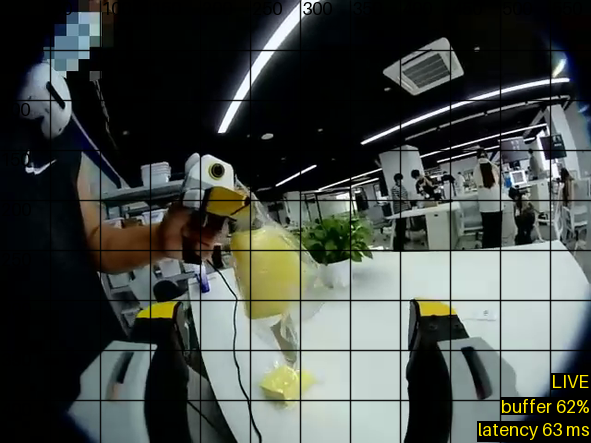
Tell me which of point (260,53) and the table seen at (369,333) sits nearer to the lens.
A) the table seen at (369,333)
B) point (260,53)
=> A
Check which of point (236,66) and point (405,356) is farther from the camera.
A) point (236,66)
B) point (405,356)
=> A
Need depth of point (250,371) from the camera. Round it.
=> 0.4 m.
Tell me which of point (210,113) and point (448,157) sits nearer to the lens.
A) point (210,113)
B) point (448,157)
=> A
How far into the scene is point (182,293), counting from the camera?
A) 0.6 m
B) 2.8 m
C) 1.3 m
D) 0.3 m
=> C
